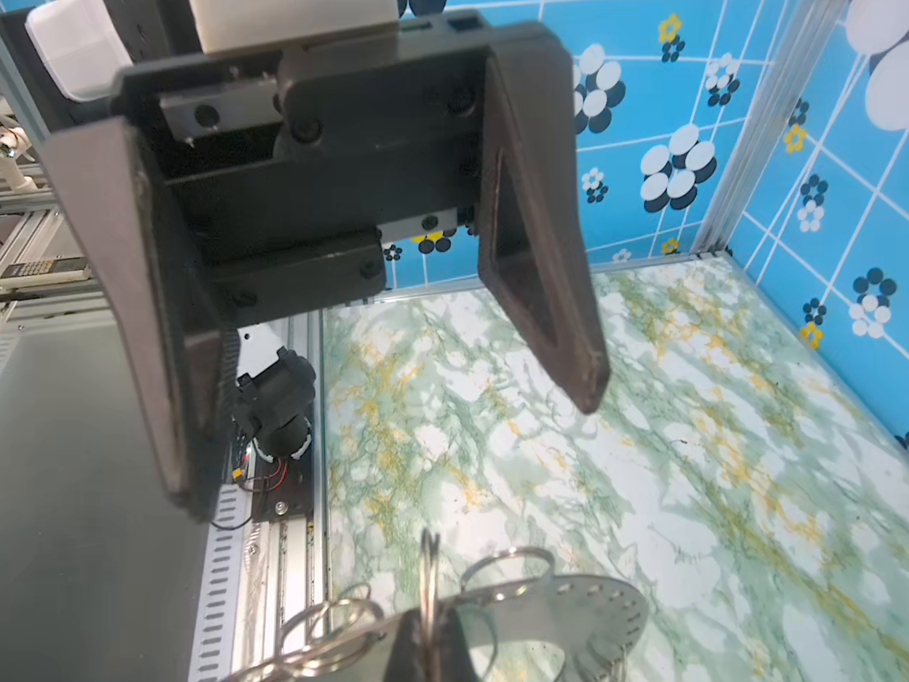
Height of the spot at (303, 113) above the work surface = 478 mm.
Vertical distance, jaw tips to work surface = 424 mm.
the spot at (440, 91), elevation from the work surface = 480 mm.
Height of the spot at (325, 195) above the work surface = 453 mm.
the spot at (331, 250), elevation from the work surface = 439 mm.
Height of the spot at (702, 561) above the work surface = 0 mm.
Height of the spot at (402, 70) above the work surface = 485 mm.
